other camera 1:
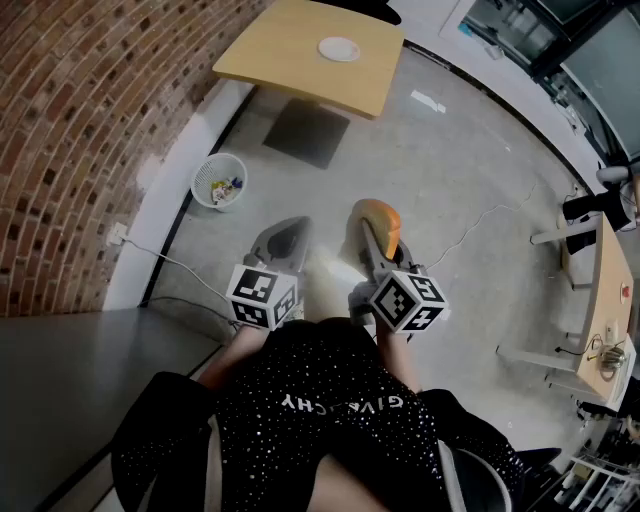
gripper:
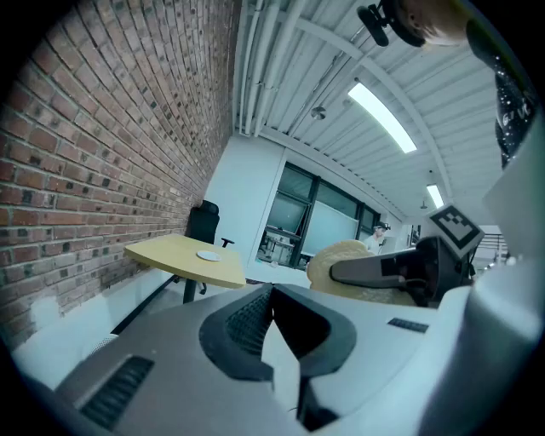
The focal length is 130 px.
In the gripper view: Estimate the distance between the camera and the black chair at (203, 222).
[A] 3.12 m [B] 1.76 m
B

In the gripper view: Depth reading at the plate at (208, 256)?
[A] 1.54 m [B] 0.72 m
B

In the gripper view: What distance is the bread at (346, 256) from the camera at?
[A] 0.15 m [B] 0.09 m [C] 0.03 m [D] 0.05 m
A

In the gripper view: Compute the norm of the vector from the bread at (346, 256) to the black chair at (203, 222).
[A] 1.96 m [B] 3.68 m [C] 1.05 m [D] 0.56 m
A

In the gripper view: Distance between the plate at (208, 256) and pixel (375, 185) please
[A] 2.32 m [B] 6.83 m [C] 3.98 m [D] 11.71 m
C

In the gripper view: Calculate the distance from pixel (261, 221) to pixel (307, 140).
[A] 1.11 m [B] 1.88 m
B

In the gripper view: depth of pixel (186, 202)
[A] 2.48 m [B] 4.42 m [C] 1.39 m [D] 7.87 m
C

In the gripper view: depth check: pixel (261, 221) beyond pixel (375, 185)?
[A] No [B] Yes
A

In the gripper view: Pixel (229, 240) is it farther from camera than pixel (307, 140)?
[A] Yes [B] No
B

